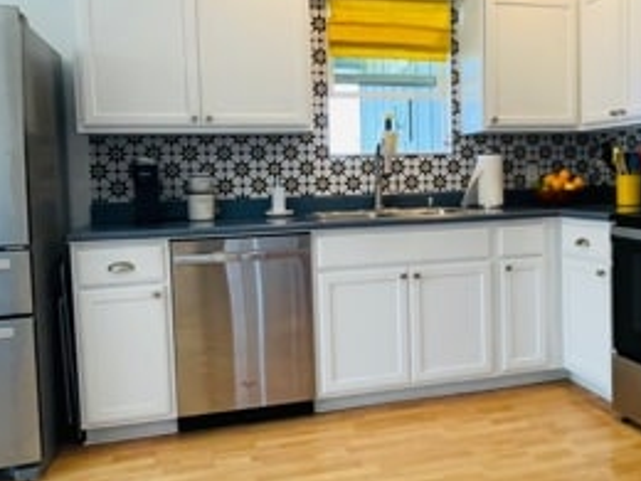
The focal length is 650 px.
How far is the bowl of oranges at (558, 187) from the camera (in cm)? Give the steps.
Edges: (536, 188), (586, 187)
Physical span ≈ 29.0 cm
Apparent span = √((586 - 536)² + (188 - 187)²) = 50 px
Distance = focal length · physical span / apparent span = 650 · 29.0 / 50 = 377.0 cm
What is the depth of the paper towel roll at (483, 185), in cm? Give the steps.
Edges: (491, 152), (484, 209)
Physical span ≈ 32.3 cm
Apparent span = √((491 - 484)² + (209 - 152)²) = 57 px
Distance = focal length · physical span / apparent span = 650 · 32.3 / 57 = 368.3 cm
